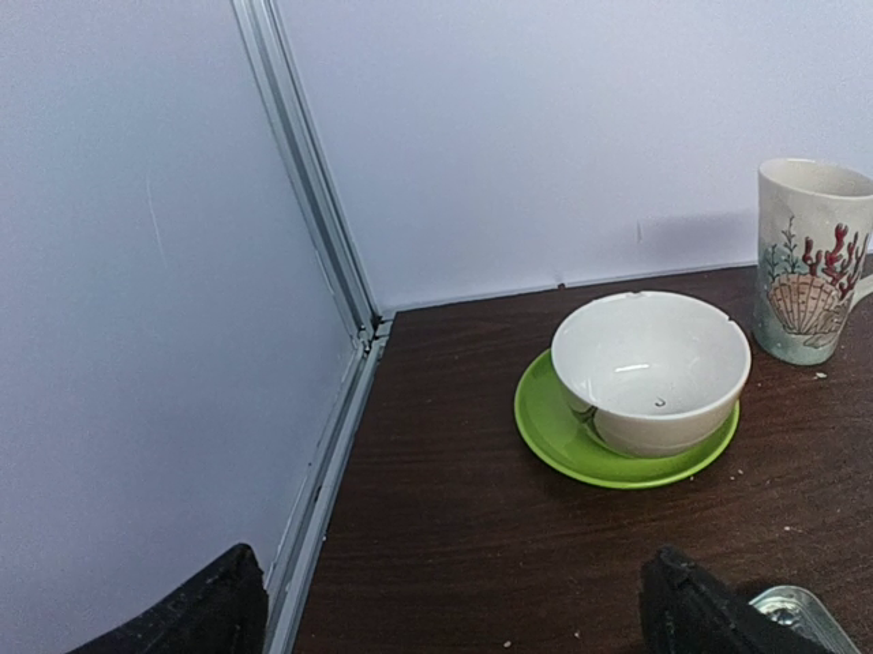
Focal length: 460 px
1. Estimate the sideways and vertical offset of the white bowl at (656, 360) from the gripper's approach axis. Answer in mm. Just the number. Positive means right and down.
138, 45
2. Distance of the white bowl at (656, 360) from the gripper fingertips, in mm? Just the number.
244
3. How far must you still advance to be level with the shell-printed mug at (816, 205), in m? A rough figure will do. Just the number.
0.17
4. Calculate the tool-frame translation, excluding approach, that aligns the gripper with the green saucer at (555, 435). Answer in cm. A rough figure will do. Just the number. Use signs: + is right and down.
7, 9
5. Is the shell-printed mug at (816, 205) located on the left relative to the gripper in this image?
No
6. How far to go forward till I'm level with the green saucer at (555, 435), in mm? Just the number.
171
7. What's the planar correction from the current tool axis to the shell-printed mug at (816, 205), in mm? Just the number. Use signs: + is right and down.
224, -76
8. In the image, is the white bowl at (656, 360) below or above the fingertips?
Above
